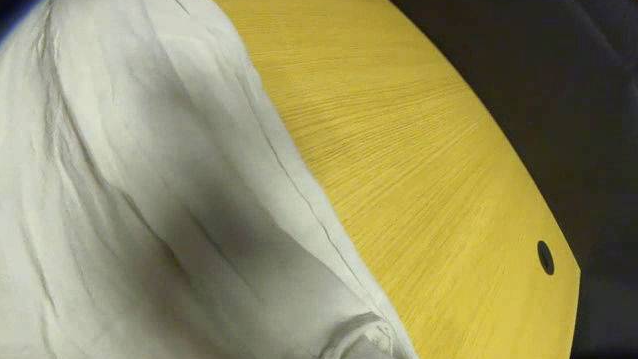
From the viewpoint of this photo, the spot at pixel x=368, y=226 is 21.5 cm away.
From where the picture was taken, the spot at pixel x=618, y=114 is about 34.4 cm away.
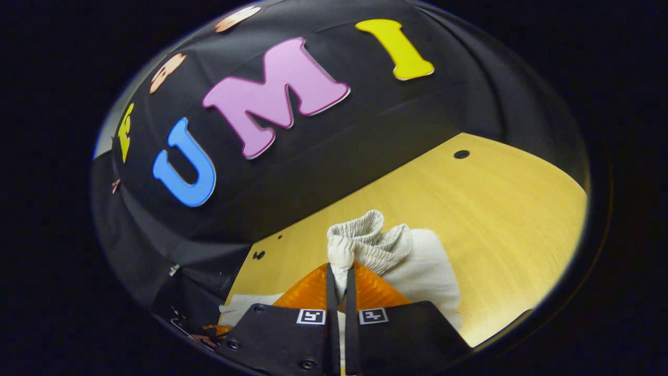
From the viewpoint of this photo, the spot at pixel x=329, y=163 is 51.8 cm away.
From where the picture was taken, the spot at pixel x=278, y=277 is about 45.2 cm away.
